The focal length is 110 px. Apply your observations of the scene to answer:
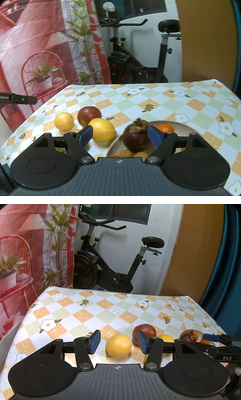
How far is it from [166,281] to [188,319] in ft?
1.062

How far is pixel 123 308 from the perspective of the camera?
0.412 meters

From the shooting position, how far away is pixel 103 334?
11.70 inches

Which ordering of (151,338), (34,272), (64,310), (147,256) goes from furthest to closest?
1. (147,256)
2. (34,272)
3. (64,310)
4. (151,338)

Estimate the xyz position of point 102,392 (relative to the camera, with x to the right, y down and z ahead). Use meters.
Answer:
(-0.008, 0.040, 0.040)

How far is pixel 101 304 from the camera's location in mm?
408

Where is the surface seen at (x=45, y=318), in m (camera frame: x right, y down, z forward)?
(-0.229, 0.041, 0.292)

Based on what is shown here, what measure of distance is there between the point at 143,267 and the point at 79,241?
82.7 centimetres

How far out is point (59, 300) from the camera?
0.383 m

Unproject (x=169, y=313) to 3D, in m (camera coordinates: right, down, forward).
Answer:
(0.207, 0.034, 0.441)

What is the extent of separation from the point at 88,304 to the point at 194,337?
36.6 centimetres

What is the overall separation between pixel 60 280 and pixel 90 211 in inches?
37.83

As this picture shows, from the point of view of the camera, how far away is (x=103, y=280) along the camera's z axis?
1.144 m

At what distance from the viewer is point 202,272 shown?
1.815 ft

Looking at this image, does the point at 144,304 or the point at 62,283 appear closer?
the point at 144,304

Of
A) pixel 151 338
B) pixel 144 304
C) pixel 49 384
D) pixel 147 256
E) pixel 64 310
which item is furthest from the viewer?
pixel 147 256

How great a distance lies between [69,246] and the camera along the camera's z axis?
2.704 feet

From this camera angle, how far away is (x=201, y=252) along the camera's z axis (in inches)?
19.51

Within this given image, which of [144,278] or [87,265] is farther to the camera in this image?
[144,278]

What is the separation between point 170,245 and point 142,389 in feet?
4.269

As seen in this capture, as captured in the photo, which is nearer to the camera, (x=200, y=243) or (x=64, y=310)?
(x=64, y=310)

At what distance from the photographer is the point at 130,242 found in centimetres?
109.0

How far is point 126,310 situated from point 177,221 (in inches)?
46.73
